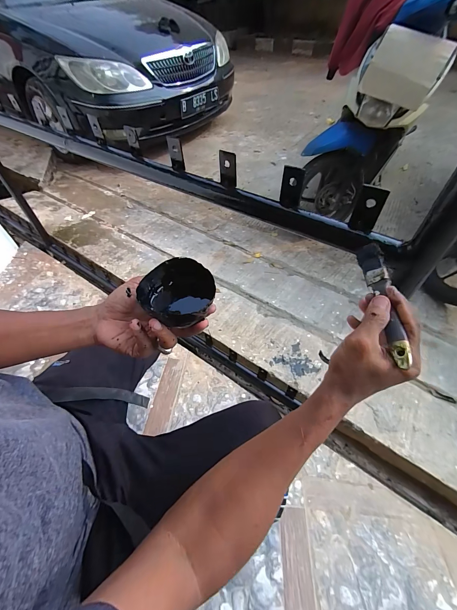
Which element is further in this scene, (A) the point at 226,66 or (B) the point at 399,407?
(A) the point at 226,66

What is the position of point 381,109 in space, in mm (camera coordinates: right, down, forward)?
(646, -828, 1110)

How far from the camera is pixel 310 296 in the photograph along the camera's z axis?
4.248 ft

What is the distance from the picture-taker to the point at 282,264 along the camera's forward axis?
1.446 metres

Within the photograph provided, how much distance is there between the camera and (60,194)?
1903 mm

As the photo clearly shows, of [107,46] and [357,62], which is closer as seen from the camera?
[357,62]

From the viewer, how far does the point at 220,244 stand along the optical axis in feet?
5.109

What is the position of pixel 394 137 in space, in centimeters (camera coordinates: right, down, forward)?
(75.6, -76.6, 120.6)

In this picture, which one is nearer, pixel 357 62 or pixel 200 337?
pixel 200 337

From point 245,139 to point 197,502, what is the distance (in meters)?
2.683

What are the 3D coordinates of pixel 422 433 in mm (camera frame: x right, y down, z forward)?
(621, 406, 891)

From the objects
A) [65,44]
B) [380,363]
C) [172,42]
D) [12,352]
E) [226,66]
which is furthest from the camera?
[226,66]

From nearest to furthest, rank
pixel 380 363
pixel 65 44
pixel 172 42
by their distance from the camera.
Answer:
pixel 380 363 < pixel 65 44 < pixel 172 42

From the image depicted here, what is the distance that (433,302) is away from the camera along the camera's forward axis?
1.284 m

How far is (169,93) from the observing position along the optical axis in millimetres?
1907

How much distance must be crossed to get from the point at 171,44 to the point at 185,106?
0.448 meters

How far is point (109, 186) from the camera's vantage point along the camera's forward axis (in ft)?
6.561

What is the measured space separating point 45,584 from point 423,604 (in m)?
0.779

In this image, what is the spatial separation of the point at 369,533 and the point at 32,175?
280.2 cm

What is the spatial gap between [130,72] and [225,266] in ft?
5.168

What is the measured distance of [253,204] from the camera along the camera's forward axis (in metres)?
0.449

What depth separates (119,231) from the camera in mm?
1595

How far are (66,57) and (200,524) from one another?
8.190ft
